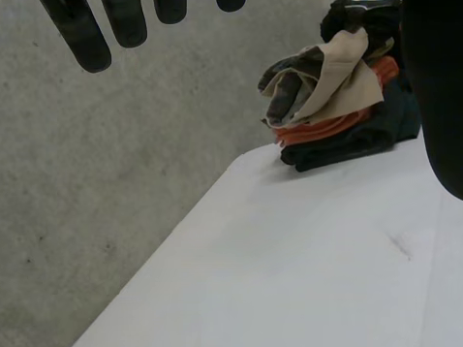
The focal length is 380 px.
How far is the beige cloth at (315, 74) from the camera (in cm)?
57.8
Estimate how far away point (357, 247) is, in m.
0.440
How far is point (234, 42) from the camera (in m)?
1.119
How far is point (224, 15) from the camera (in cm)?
110.7
